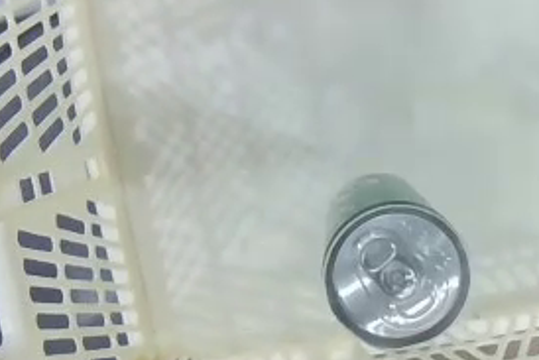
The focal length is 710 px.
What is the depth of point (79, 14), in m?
0.356
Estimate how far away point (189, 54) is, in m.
0.366
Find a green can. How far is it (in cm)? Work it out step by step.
Pixel: (396, 266)
Endpoints: (323, 271), (462, 248)
Apparent span = √((462 - 323)² + (271 - 248)²) = 141 px
True span ≈ 4.9 cm
Depth = focal length × true span / apparent span = 710 × 4.9 / 141 = 24.7 cm
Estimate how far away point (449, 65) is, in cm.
35.8
